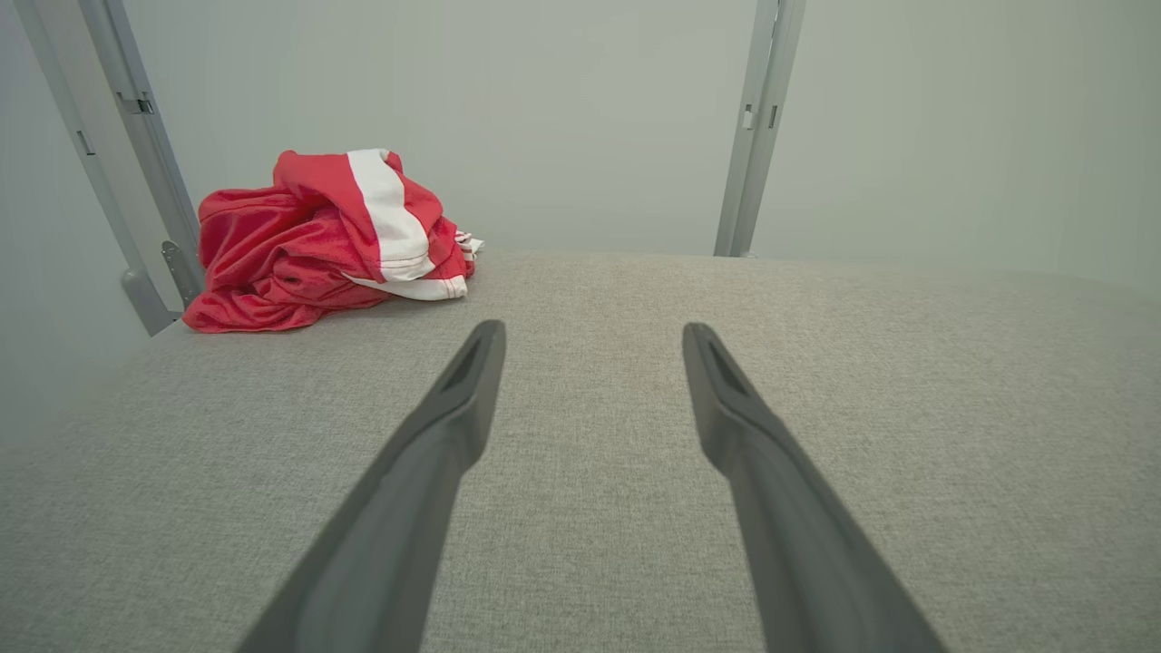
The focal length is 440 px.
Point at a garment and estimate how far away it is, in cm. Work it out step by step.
Pixel: (328, 241)
Opposite edges: (328, 154), (333, 311)
Apparent size = sqrt((333 - 328)**2 + (311 - 154)**2) = 157 px
Physical size ~ 13.0 cm
Depth = focal length * physical size / apparent size = 440 * 13.0 / 157 = 36.4 cm
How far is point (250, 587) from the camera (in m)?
0.187
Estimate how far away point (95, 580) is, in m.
0.184
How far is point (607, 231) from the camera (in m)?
0.806
